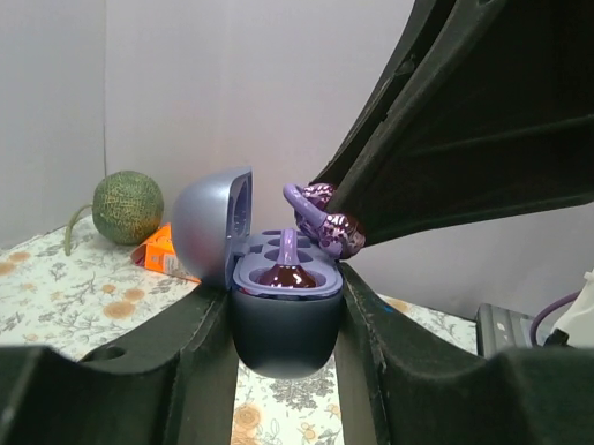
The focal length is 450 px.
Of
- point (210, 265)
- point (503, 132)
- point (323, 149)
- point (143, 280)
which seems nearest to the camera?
point (210, 265)

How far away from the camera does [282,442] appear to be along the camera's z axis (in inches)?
17.77

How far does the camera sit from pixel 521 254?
2.317 ft

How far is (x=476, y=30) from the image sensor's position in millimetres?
110

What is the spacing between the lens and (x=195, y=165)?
0.827 m

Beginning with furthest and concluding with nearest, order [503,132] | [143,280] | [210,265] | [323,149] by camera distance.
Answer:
1. [323,149]
2. [143,280]
3. [503,132]
4. [210,265]

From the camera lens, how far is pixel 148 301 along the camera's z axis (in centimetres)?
62.9

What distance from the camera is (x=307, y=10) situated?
675 millimetres

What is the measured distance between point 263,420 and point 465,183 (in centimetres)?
41.4

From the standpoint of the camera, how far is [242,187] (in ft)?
0.392

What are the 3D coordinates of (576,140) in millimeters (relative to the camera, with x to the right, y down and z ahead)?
(77, -23, 124)

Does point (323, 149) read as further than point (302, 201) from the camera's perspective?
Yes

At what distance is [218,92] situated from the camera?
0.765 m

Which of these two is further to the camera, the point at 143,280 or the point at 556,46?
the point at 143,280

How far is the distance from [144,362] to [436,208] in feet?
0.314

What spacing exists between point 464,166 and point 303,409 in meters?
0.429

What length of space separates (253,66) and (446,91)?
2.156ft

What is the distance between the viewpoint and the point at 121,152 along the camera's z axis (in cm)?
87.3

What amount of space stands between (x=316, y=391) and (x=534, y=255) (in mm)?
414

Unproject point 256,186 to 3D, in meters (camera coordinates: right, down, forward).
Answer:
(-0.071, -0.064, 0.801)

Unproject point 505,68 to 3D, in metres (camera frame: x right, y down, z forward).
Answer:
(0.055, -0.041, 0.119)

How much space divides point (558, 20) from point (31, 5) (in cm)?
75.8
